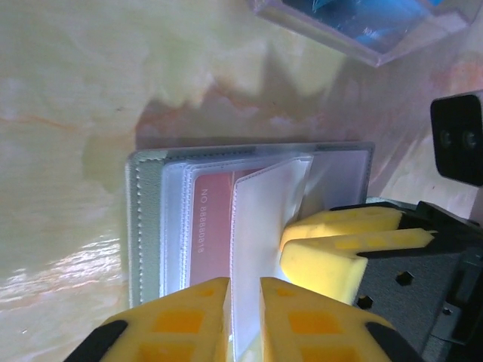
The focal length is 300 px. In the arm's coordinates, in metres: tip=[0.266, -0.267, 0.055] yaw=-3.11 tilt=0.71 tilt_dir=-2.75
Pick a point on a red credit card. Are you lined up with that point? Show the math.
Red credit card: pixel (213, 234)
Spot straight below the gripper: (192, 235)
Error right in the picture ≈ 0.010 m
Error up in the picture ≈ -0.003 m
Picture right, in the arm's axes = (cos(yaw), sin(yaw)) = (cos(-3.11), sin(-3.11)) = (-1.000, -0.032)
Picture up, in the arm's axes = (-sin(yaw), cos(yaw)) = (0.032, -1.000)
Move = error right × picture right + error up × picture up = 0.010 × (-1.000, -0.032) + (-0.003) × (0.032, -1.000) = (-0.010, 0.003) m
New position = tip + move = (0.266, -0.267) + (-0.010, 0.003) = (0.256, -0.264) m
Length of the move = √((-0.010)² + 0.003²) = 0.010 m
Lined up (within 0.02 m)? 0.010 < 0.02, so yes
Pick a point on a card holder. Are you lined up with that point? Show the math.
Card holder: pixel (143, 227)
Spot straight below the gripper: (192, 235)
Error right in the picture ≈ -0.019 m
Error up in the picture ≈ 0.007 m
Picture right, in the arm's axes = (cos(yaw), sin(yaw)) = (cos(-3.11), sin(-3.11)) = (-1.000, -0.032)
Picture up, in the arm's axes = (-sin(yaw), cos(yaw)) = (0.032, -1.000)
Move = error right × picture right + error up × picture up = -0.019 × (-1.000, -0.032) + 0.007 × (0.032, -1.000) = (0.019, -0.006) m
New position = tip + move = (0.266, -0.267) + (0.019, -0.006) = (0.285, -0.273) m
Length of the move = √(0.019² + (-0.006)²) = 0.01992 m
Lined up (within 0.02 m)? 0.01992 < 0.02, so yes
